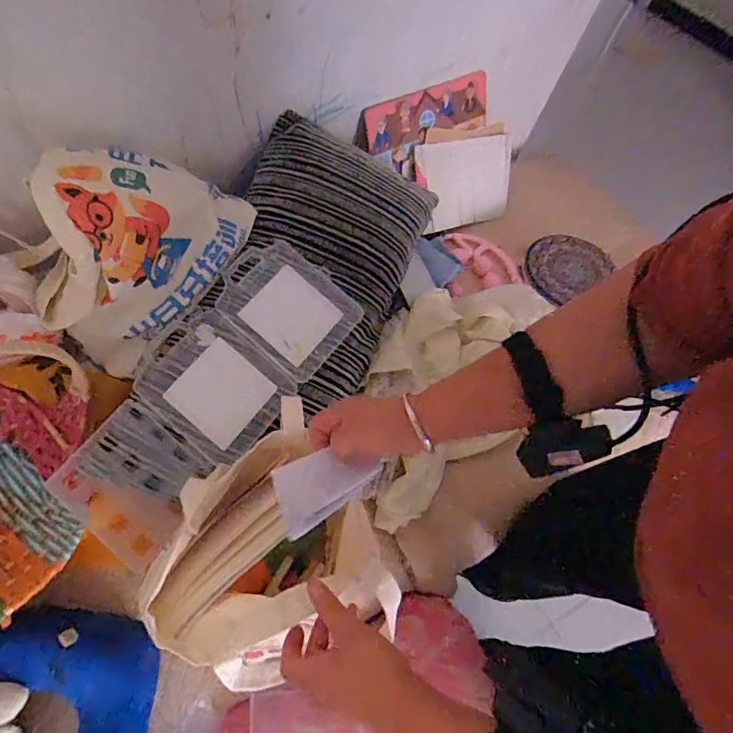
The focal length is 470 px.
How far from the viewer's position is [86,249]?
48.2cm

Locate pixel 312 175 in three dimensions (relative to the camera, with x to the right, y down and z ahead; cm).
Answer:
(-8.9, -31.1, 72.1)

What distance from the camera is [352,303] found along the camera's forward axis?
0.717 metres

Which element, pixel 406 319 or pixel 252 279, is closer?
pixel 252 279

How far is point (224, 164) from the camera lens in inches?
30.35

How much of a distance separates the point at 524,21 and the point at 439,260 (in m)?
0.598

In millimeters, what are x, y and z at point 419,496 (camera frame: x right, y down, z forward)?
(77, 199, 777)

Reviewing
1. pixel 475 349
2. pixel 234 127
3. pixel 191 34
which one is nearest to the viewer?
pixel 191 34

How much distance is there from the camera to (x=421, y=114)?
90.0 cm

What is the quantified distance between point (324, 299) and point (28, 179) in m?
0.410

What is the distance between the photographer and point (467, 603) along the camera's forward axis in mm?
1039

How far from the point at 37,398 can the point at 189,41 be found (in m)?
0.555

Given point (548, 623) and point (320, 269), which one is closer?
point (320, 269)

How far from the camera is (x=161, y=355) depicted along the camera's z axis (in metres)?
0.631

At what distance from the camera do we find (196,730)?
641 millimetres

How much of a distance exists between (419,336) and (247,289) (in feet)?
1.074

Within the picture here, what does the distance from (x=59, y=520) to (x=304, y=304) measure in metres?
0.445

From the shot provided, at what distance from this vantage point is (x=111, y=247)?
0.495 m

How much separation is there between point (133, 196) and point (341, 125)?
0.491 m

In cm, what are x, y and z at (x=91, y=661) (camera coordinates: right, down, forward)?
(-35.9, 38.0, 60.3)

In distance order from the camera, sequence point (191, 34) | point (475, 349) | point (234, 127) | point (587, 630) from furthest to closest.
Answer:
point (587, 630)
point (475, 349)
point (234, 127)
point (191, 34)

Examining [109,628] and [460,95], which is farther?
[460,95]

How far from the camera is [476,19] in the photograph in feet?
3.056
